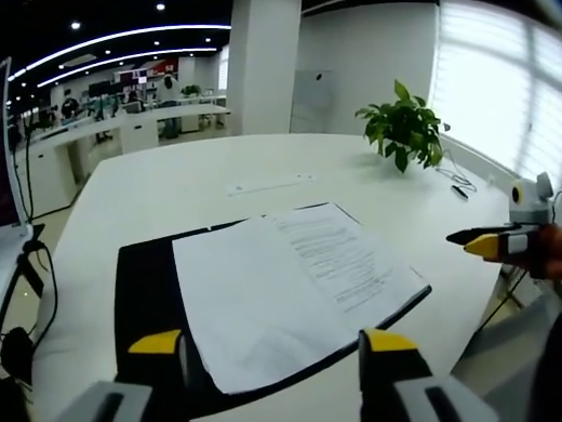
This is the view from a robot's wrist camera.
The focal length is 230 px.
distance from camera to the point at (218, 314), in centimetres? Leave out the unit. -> 26.8
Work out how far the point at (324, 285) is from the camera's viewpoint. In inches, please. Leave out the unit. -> 12.7
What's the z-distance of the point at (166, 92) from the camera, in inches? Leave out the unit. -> 140.1
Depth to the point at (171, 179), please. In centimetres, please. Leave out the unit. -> 62.4
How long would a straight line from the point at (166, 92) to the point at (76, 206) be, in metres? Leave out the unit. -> 4.154
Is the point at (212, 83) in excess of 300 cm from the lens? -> Yes
